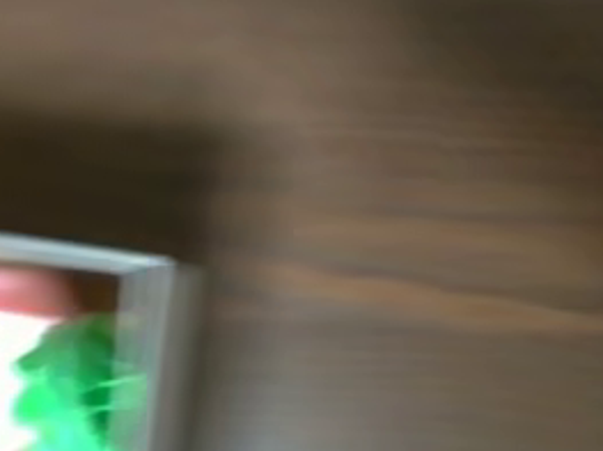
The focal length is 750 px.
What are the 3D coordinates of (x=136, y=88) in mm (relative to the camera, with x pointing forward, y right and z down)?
(312, -69, -57)

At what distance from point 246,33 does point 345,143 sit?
62 millimetres

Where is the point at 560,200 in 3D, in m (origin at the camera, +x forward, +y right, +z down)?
(0.309, 0.107, -0.010)

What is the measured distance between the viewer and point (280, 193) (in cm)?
30.8

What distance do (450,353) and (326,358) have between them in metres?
0.050

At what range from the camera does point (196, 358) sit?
0.300 metres

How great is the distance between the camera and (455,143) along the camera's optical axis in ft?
1.021

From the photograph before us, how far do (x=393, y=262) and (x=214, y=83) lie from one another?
10.4 centimetres

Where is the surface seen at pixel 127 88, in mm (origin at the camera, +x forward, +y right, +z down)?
(312, -72, -57)

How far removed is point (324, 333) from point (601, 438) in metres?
0.121

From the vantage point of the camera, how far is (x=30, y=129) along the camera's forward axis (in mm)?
309

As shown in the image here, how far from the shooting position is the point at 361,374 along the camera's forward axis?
0.301 metres

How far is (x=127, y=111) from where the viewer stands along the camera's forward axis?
31.1 cm

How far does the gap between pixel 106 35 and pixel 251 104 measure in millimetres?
67

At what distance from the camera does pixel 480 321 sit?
0.996 ft

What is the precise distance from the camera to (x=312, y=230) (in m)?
0.307

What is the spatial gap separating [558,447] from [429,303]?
78 millimetres

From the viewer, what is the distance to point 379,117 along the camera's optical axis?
31.2 centimetres
